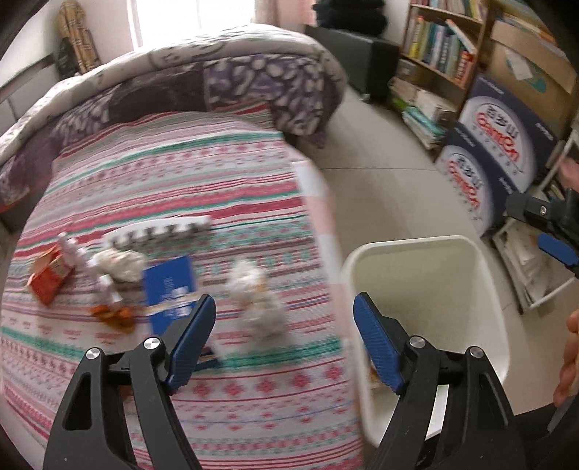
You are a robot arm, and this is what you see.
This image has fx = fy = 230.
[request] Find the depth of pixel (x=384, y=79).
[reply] approximately 0.90 m
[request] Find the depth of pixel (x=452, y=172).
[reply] approximately 0.67 m
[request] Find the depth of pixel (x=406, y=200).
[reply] approximately 0.65 m
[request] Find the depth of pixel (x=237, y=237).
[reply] approximately 0.23 m
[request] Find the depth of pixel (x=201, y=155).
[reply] approximately 0.31 m
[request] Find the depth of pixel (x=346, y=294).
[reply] approximately 0.21 m
